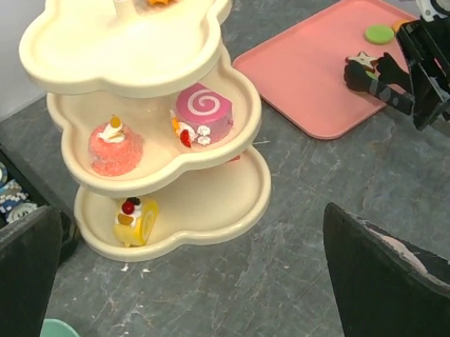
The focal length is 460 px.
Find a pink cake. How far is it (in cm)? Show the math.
Position in the image: (202, 105)
Edges: (187, 125), (225, 98)
Size in pixels = sqrt((225 - 187)**2 + (125 - 98)**2) = 47 px
Physical size ~ 4.8 cm
Depth = focal length * physical size / size in pixels = 460 * 4.8 / 47 = 47.0 cm
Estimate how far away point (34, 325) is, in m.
0.123
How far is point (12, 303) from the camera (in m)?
0.109
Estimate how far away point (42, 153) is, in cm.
66.1
